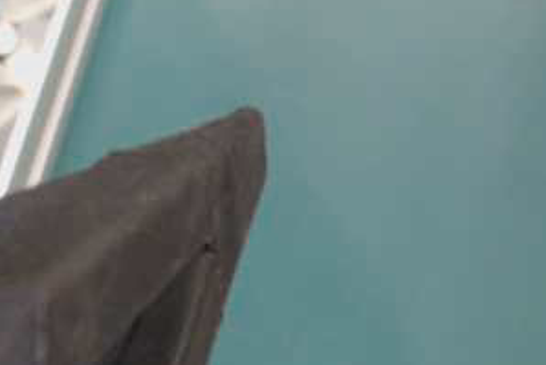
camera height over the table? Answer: It's 0.293 m up.
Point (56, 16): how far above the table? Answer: It's 0.029 m up.
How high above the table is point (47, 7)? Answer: It's 0.029 m up.
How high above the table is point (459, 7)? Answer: It's 0.000 m up.
